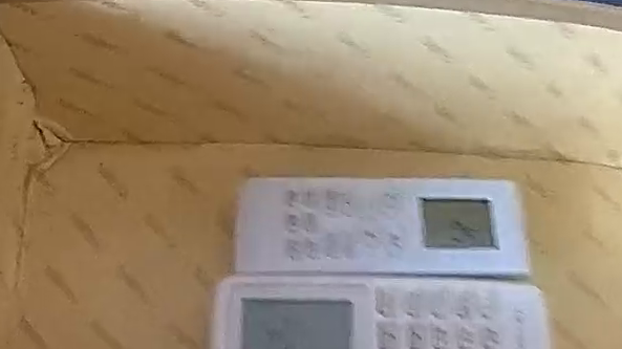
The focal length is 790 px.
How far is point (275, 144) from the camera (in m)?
0.34
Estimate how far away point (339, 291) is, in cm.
29.7
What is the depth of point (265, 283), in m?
0.29
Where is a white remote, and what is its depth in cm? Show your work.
Position in the image: (282, 335)
Endpoints: (212, 336), (550, 338)
Apparent span = sqrt((550 - 212)^2 + (338 - 336)^2) = 338 px
True span ≈ 12.9 cm
Distance from the camera = focal length * true span / apparent span = 790 * 12.9 / 338 = 30.2 cm
